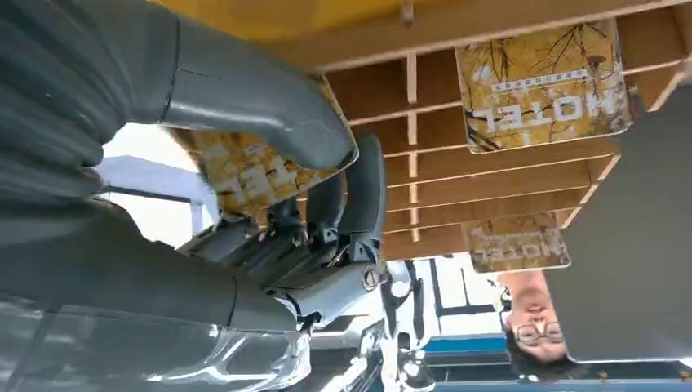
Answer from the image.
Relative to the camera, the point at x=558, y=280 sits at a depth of 11.1 inches.
